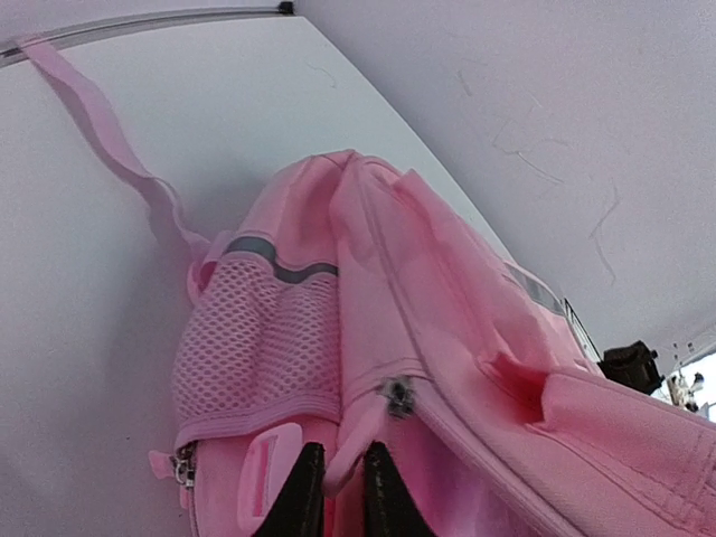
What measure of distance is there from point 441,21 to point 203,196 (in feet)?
1.557

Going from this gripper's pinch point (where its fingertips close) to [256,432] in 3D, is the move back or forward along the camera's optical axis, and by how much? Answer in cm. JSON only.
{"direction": "forward", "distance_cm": 3.0}

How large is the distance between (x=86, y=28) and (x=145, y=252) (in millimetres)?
240

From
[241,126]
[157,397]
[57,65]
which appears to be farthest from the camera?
[241,126]

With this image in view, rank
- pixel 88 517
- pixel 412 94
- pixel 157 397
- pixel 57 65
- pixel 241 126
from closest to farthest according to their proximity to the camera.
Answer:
pixel 88 517
pixel 157 397
pixel 57 65
pixel 241 126
pixel 412 94

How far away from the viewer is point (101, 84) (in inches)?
8.93

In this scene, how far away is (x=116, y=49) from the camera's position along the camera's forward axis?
0.820 feet

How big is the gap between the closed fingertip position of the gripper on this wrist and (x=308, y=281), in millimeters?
79

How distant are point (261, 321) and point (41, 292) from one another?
4.87 inches

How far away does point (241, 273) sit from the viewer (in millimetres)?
152

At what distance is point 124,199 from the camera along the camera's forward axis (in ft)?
0.683

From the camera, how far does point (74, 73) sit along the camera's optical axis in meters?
0.213

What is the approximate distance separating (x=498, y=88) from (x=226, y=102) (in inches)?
16.54

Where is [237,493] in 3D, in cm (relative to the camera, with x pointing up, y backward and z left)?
(-8.3, -11.5, 4.0)

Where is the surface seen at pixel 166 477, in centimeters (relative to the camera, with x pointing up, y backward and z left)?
(-10.7, -15.4, 9.1)

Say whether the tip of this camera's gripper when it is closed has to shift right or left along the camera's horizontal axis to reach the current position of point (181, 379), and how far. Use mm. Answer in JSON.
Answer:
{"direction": "left", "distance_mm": 62}

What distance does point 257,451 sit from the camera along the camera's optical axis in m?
0.119

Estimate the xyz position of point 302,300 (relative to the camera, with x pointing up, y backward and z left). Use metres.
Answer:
(-0.015, -0.149, 0.018)

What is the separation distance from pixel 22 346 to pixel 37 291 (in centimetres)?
3.0

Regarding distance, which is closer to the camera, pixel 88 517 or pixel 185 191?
pixel 88 517

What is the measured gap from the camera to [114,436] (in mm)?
147

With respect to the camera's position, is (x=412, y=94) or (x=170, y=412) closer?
(x=170, y=412)

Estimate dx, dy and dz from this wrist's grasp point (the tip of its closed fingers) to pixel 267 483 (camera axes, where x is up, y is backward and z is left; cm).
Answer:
(-2.5, -2.0, 2.8)

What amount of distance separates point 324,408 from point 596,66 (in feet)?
1.983

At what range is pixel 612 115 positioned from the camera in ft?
1.530

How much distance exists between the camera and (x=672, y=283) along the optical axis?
550 millimetres

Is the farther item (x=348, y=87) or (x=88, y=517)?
(x=348, y=87)
